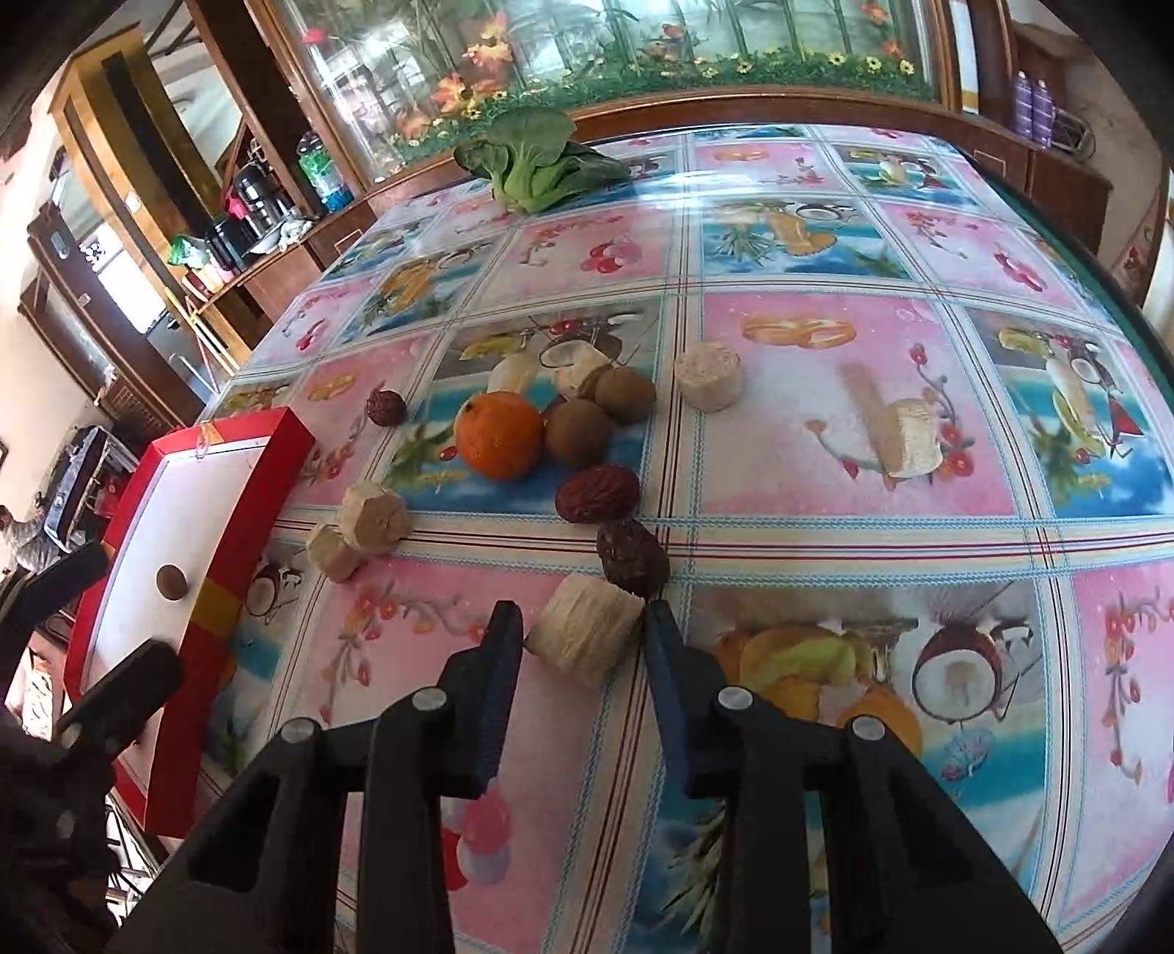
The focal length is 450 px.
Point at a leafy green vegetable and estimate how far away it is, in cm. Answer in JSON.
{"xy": [532, 160], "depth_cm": 30.5}
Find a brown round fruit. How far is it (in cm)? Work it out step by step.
Position in the image: (577, 425)
Edge pixels: (568, 467), (585, 400)
Span in pixels = sqrt((585 - 568)^2 + (467 - 400)^2) = 69 px
True span ≈ 2.5 cm
Distance = focal length * true span / span in pixels = 450 * 2.5 / 69 = 16.3 cm
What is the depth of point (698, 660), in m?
0.09
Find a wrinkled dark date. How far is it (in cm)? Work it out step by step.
Position in the image: (605, 492)
Edge pixels: (554, 500), (640, 486)
Span in pixels = sqrt((640 - 554)^2 + (500 - 486)^2) = 87 px
True span ≈ 2.8 cm
Distance = focal length * true span / span in pixels = 450 * 2.8 / 87 = 14.5 cm
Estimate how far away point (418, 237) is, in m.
0.42
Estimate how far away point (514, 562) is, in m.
0.15
